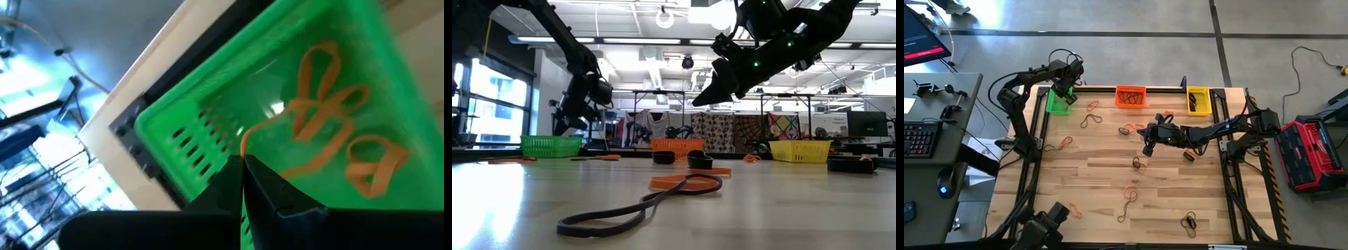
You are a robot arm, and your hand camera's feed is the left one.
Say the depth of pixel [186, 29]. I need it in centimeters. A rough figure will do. 14
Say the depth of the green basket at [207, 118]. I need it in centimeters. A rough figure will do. 15
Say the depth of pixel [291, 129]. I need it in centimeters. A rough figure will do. 14
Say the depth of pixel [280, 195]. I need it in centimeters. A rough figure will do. 7
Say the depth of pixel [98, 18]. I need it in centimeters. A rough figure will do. 133
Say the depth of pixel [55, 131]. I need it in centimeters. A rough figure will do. 218
